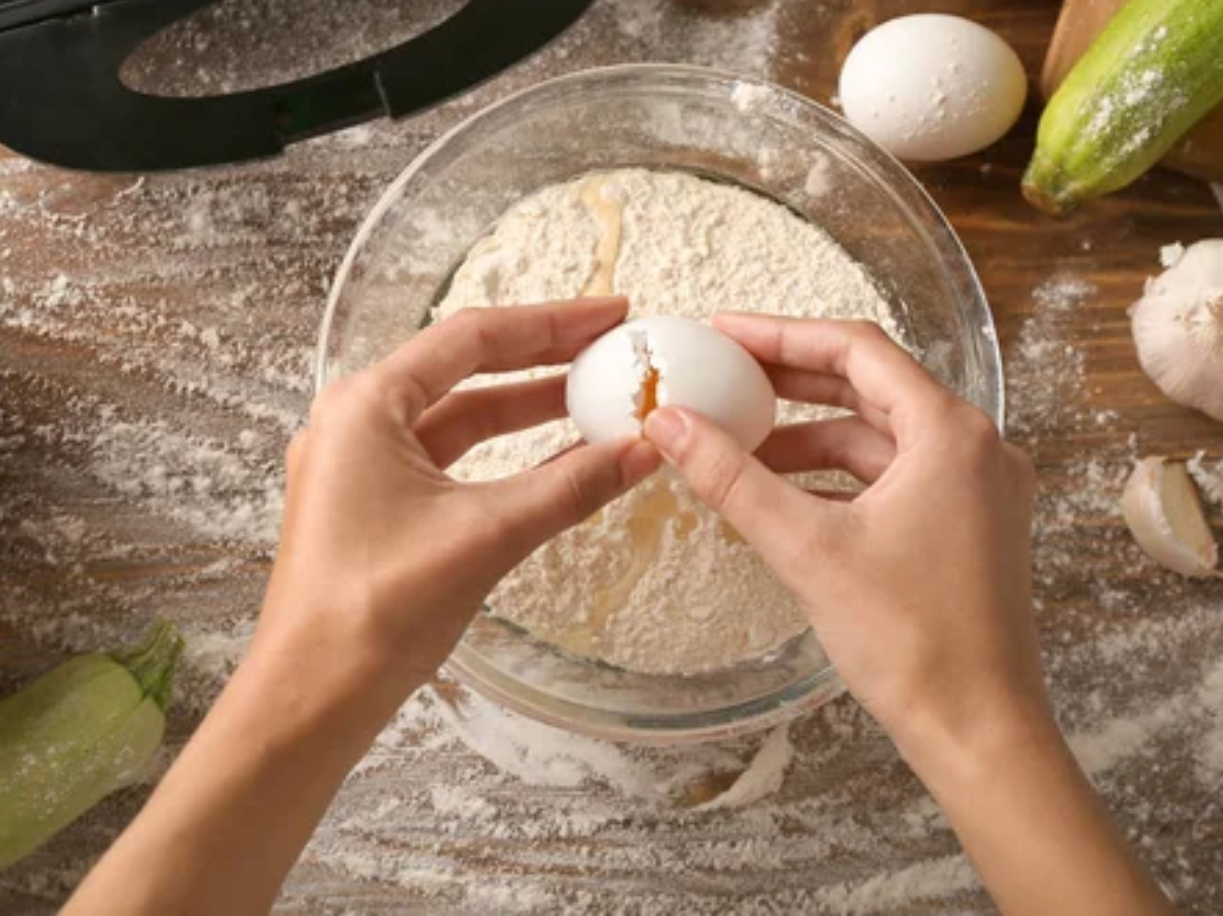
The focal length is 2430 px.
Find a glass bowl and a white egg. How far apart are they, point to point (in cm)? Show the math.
Glass bowl: at (695, 145), depth ≈ 78.7 cm
White egg: at (676, 380), depth ≈ 67.2 cm
Gap across the image ≈ 7.6 cm
Depth gap = 78.7 - 67.2 = 11.5 cm
Total distance = sqrt(gap across the image^2 + depth gap^2) = sqrt(7.6^2 + 11.5^2) = 13.8 cm
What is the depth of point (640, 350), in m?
0.679
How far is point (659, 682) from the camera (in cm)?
74.8
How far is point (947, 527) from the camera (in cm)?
65.0
